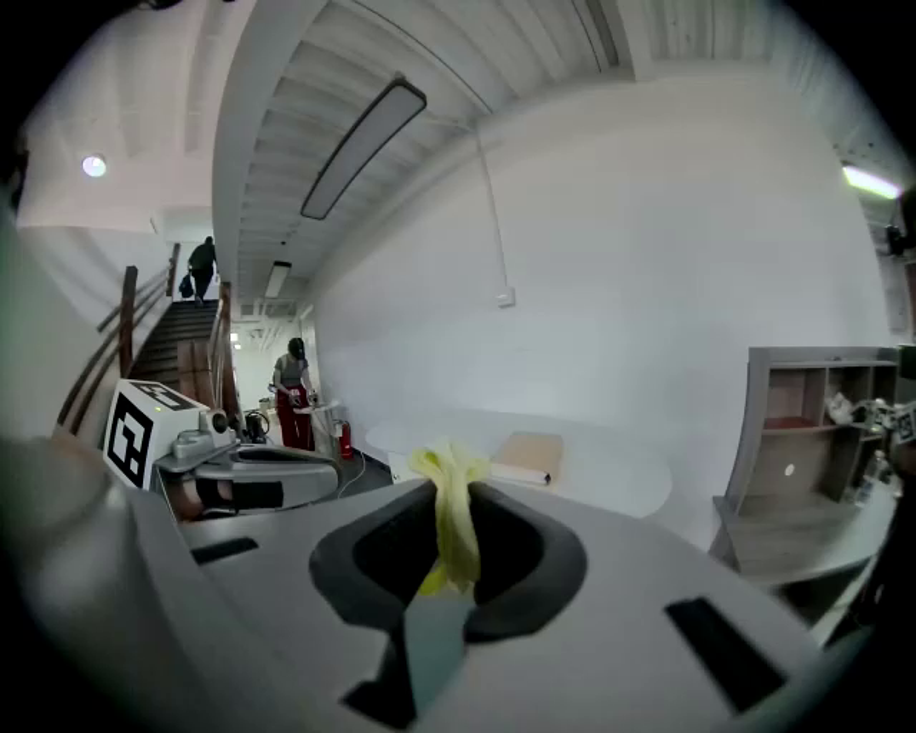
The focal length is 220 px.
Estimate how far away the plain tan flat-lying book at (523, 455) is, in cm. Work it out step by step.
Real size ≈ 16.7 cm
Endpoints: (497, 452), (560, 461)
Size in the image = √((560 − 497)² + (461 − 452)²) = 64 px
Depth = focal length × real size ÷ size in the image = 220 × 16.7 ÷ 64 = 57.4 cm
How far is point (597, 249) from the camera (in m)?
0.720
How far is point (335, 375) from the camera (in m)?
2.556
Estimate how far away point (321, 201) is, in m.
1.111
